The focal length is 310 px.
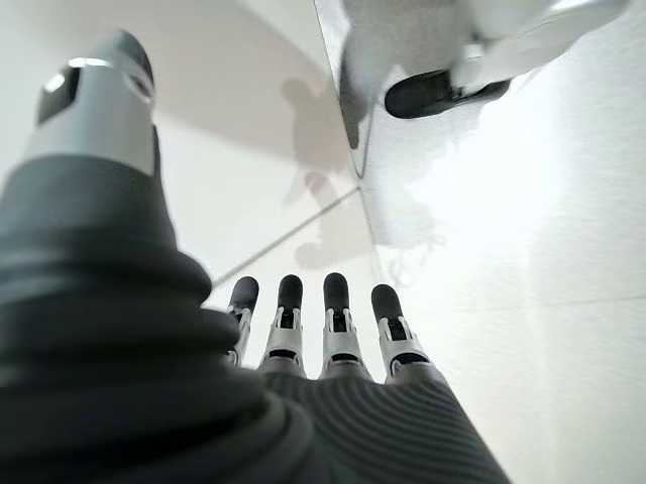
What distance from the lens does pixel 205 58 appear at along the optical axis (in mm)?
223

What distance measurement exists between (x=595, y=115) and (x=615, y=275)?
25.6 cm

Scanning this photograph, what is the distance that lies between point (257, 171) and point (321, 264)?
137mm

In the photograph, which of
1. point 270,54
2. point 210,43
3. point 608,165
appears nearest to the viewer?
point 210,43

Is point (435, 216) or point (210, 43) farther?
point (435, 216)

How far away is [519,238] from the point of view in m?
0.55

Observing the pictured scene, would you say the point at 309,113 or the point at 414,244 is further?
the point at 414,244

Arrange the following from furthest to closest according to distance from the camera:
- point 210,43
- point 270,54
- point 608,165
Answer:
point 608,165 > point 270,54 > point 210,43

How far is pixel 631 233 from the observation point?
0.50 meters

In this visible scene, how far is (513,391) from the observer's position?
609 millimetres

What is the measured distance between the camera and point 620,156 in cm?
47.9

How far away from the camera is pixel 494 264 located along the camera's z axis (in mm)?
571

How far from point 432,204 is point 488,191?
3.47 inches

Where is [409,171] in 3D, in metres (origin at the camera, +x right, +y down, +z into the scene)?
(0.198, -0.096, 0.582)

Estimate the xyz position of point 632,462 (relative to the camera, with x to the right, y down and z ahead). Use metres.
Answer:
(0.592, 0.427, 0.565)

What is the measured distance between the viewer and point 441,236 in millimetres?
589

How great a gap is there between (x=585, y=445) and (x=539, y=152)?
542 mm

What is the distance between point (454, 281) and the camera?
23.63 inches

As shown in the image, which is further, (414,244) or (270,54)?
(414,244)

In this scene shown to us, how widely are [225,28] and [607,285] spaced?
2.193 ft

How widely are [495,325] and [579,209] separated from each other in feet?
0.79

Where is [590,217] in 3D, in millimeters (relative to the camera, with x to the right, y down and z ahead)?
(457, -11, 510)

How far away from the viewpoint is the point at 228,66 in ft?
0.82
